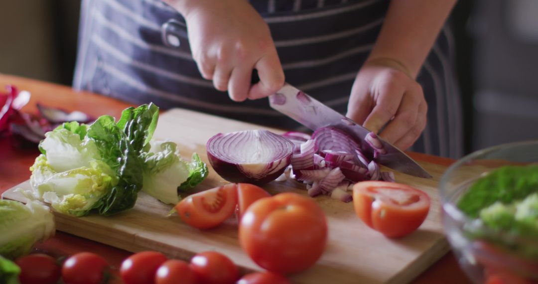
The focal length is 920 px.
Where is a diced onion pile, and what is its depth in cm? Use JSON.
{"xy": [334, 162], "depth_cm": 91.5}
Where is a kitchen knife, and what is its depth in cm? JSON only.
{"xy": [312, 112], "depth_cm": 96.5}
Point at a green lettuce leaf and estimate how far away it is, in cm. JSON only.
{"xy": [124, 152], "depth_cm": 84.8}
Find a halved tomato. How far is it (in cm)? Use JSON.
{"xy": [390, 207], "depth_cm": 79.4}
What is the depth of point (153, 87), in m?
1.177
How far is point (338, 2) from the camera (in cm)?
111.2
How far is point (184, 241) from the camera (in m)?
0.813
